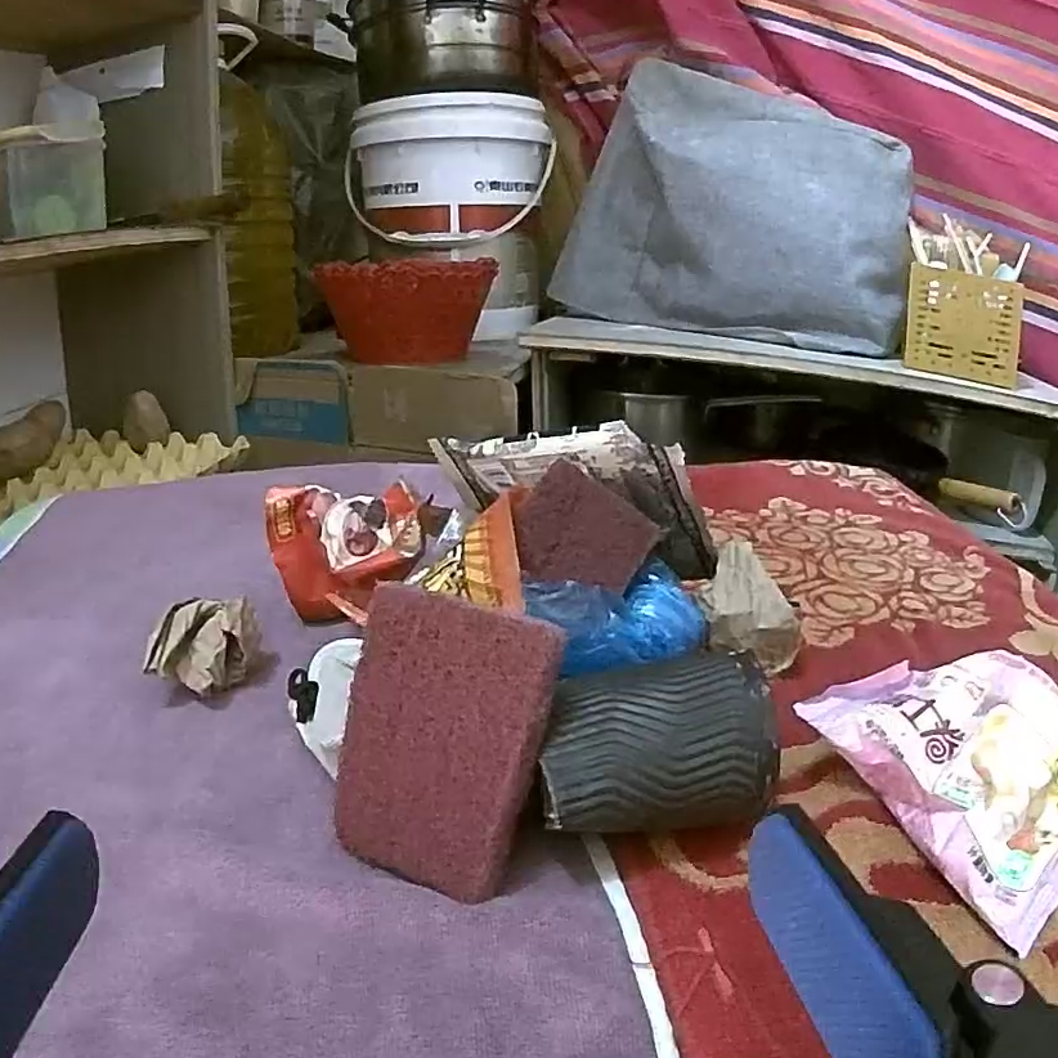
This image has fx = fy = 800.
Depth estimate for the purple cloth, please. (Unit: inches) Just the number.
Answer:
8
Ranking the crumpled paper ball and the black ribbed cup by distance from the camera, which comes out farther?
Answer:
crumpled paper ball
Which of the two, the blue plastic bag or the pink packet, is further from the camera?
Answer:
blue plastic bag
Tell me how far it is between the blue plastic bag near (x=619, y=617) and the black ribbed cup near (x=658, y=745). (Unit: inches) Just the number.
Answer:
3
